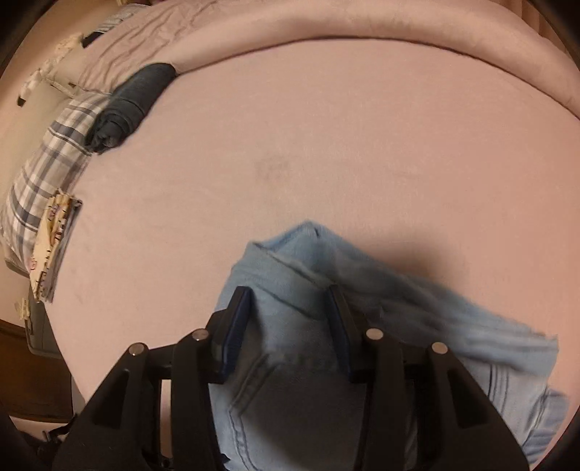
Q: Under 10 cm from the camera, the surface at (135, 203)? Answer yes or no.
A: no
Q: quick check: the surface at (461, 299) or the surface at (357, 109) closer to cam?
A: the surface at (461, 299)
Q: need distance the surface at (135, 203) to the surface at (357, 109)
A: 26.1 cm
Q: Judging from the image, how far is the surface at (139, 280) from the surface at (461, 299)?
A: 24.9 cm
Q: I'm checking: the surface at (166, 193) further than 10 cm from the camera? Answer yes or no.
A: yes
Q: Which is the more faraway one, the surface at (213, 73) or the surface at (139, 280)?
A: the surface at (213, 73)
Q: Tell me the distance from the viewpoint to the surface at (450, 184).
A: 12.4 cm
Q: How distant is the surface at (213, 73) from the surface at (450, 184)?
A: 39.7 cm
